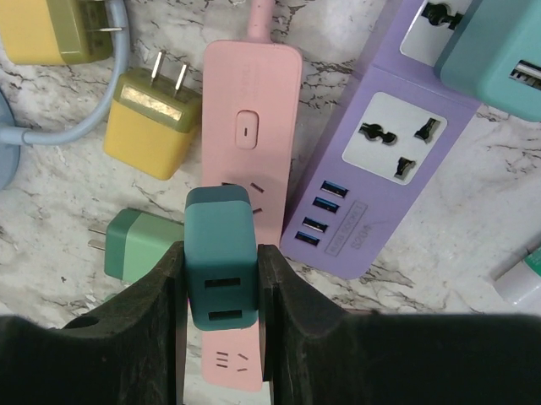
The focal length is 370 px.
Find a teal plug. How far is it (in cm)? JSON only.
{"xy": [219, 236], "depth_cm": 13.0}
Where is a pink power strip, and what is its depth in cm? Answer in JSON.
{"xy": [252, 67], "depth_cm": 15.8}
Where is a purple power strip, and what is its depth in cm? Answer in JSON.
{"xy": [334, 240], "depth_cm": 18.8}
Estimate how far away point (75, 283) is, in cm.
27.9
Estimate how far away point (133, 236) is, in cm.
21.4
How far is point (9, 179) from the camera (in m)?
0.24
